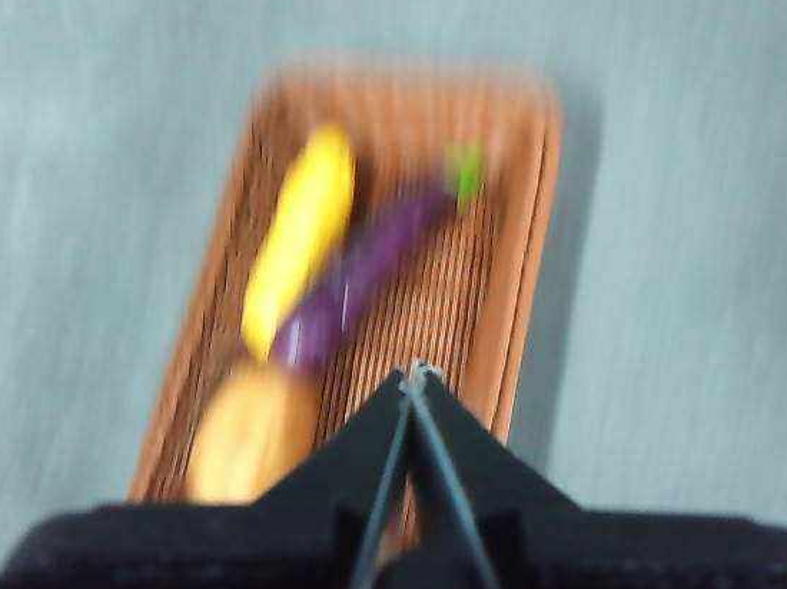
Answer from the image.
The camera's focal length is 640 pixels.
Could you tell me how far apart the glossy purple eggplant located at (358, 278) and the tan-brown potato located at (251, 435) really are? My estimate is 9.5 centimetres.
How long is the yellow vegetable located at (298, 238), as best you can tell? Estimated 15.0 centimetres.
